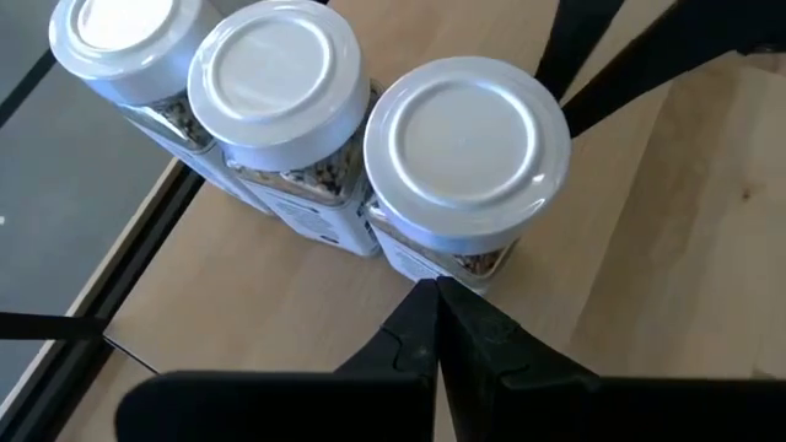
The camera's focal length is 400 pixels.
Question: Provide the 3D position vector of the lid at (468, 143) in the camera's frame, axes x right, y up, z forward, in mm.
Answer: (15, 17, 84)

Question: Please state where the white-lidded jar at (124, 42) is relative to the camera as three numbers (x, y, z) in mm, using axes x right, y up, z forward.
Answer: (-71, 48, 103)

